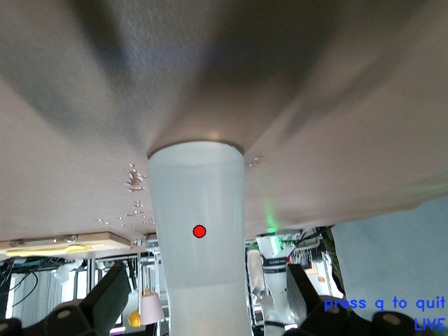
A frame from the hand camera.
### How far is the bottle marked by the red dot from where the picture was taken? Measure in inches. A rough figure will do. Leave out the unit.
7

